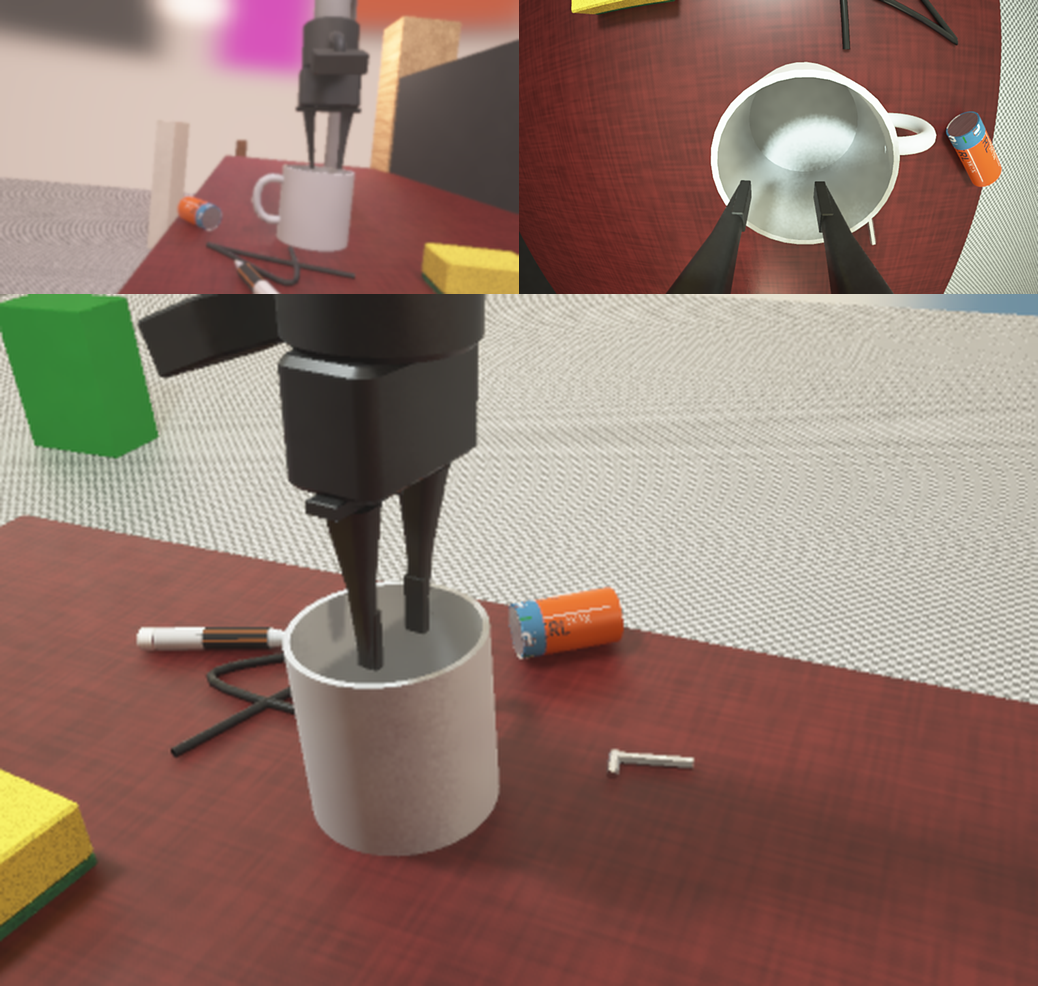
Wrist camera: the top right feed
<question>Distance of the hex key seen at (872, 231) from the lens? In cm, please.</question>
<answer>23.8</answer>
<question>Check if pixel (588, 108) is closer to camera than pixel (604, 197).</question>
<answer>yes</answer>
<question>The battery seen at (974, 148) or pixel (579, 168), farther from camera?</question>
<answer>pixel (579, 168)</answer>
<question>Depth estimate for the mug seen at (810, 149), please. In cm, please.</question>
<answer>21.5</answer>
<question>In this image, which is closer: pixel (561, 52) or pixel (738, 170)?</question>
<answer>pixel (738, 170)</answer>
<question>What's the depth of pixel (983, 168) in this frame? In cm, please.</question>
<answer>18.0</answer>
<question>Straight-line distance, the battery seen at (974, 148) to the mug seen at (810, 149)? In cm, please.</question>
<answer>13.6</answer>
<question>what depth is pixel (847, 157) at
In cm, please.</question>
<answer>20.4</answer>
